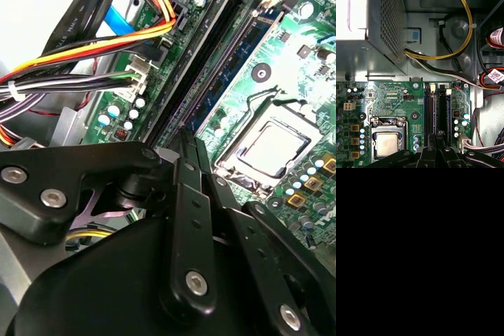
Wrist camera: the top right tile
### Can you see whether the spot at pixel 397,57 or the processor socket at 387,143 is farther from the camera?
the processor socket at 387,143

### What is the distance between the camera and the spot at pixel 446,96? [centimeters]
18.4 cm

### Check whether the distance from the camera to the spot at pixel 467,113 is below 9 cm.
no

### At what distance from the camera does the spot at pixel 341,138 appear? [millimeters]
200 mm

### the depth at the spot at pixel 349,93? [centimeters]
20.2 cm

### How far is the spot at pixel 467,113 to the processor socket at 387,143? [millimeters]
120 mm

